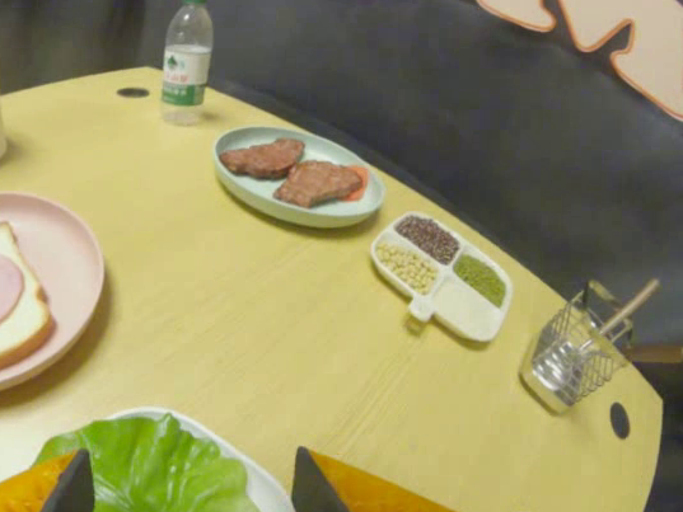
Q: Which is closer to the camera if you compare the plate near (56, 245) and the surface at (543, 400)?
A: the plate near (56, 245)
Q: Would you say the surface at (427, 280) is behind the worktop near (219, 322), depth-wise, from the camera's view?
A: yes
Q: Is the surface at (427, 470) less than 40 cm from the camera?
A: yes
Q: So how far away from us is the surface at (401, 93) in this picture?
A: roughly 62.3 cm
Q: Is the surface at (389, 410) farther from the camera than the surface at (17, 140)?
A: no
